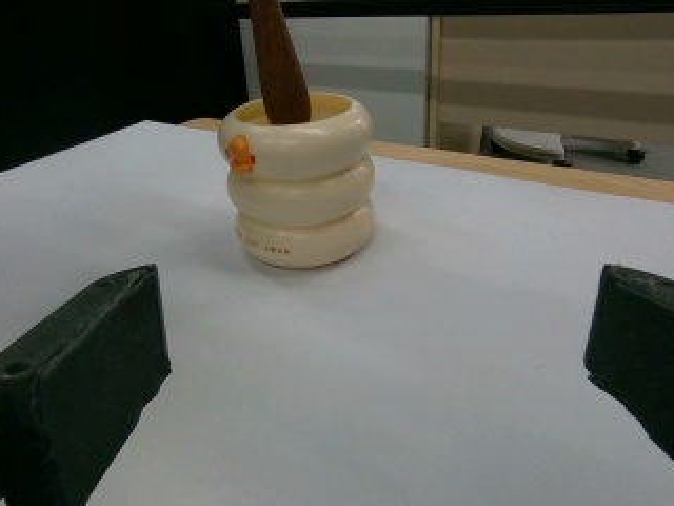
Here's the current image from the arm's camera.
1. depth from camera for the brush handle
Its depth is about 287mm.
2. I need to know: is the surface at (243, 384) nearer the camera than the surface at (369, 173) is? Return a boolean.
True
3. distance camera the surface at (582, 66)
The camera is 1237mm from the surface at (582, 66).
4. Which of the surface at (196, 98) and the cup is the camera farther from?
The surface at (196, 98) lies farther out.
